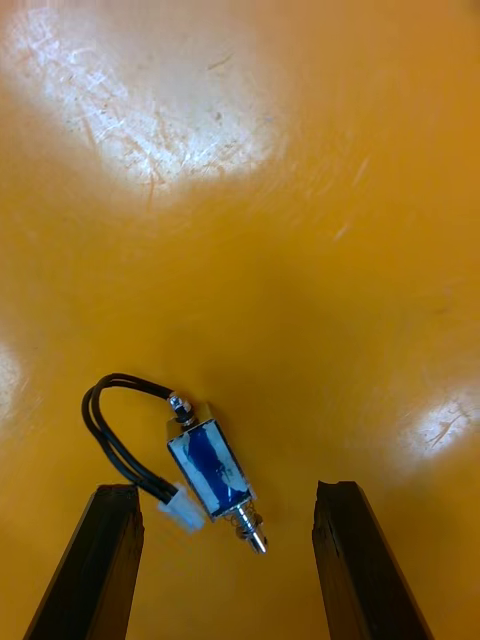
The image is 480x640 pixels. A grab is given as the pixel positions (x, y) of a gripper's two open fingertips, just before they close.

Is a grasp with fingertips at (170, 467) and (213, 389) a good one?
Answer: Yes

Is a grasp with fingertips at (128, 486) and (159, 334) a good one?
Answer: Yes

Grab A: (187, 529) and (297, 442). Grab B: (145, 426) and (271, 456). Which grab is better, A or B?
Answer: A

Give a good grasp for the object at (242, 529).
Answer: [[177, 482], [264, 436]]

